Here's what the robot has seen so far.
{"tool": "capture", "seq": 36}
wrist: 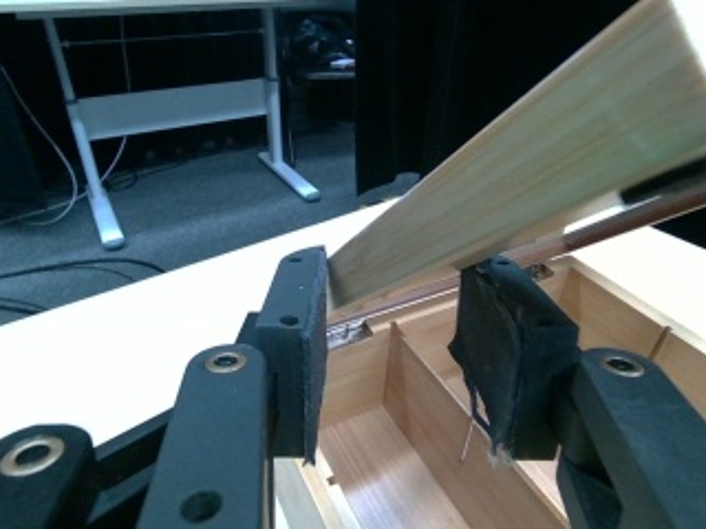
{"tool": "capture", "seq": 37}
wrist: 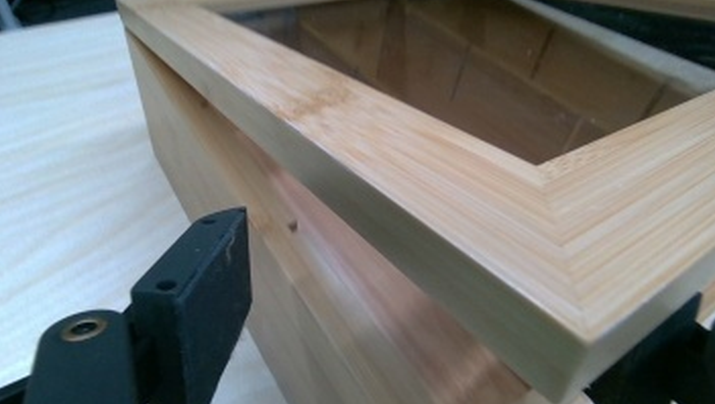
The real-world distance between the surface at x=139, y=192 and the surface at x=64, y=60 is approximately 17cm.
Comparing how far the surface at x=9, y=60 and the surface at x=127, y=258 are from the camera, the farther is the surface at x=9, y=60.
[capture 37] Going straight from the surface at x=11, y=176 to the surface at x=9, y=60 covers 14cm.
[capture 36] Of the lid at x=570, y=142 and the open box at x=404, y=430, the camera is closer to the lid.
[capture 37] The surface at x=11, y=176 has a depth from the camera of 23cm.
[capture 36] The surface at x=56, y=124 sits 189cm from the camera.
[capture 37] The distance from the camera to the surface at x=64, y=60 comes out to 33cm.
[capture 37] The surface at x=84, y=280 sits 19cm from the camera.
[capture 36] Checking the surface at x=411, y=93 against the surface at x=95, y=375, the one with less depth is the surface at x=95, y=375.
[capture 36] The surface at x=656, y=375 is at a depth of 7cm.
